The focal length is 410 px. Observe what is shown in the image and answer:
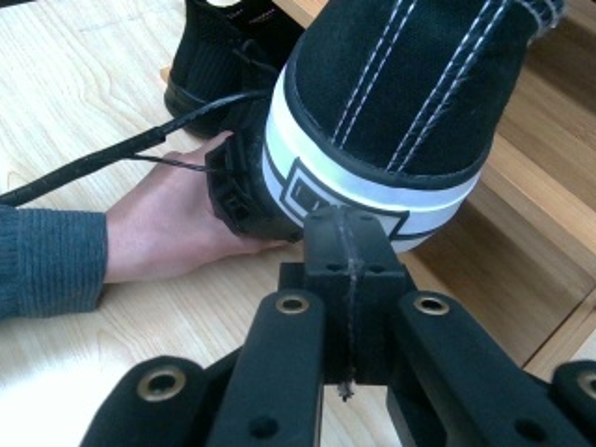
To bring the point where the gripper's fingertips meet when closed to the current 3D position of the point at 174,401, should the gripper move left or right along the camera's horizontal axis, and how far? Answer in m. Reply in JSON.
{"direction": "left", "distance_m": 0.025}

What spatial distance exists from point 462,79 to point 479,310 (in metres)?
0.269

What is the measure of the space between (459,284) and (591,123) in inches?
7.15

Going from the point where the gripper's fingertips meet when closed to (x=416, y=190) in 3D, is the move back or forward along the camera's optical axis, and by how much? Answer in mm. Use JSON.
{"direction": "forward", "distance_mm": 32}

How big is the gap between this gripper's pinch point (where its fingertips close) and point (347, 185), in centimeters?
4.0

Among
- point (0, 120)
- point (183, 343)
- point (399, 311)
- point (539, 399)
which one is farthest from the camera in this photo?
point (0, 120)

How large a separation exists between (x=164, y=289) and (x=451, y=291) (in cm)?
23.9

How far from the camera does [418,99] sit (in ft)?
0.422

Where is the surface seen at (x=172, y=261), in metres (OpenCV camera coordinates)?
(-0.084, 0.025, 0.270)

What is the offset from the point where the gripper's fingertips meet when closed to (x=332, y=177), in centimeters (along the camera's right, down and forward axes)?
(0.4, -2.3, 3.5)

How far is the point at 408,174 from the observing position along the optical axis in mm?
142

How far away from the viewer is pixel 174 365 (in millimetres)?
61

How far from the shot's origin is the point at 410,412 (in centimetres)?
7.3

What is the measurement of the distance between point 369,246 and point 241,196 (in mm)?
168

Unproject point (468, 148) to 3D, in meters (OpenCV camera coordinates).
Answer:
(0.059, -0.026, 0.141)

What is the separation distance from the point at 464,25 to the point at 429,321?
0.091m

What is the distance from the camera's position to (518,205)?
0.550ft

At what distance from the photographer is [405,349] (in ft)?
0.229

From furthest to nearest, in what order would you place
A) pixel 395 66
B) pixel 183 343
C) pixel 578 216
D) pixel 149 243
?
pixel 183 343
pixel 149 243
pixel 578 216
pixel 395 66

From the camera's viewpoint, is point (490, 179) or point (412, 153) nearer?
point (412, 153)

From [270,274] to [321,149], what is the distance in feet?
0.674

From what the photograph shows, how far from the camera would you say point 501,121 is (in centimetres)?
19.3

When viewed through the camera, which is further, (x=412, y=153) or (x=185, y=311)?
(x=185, y=311)

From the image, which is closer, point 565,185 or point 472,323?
point 472,323

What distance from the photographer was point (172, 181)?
0.869 ft

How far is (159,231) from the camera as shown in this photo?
0.262 meters

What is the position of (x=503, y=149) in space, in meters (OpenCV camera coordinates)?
(0.091, -0.032, 0.178)
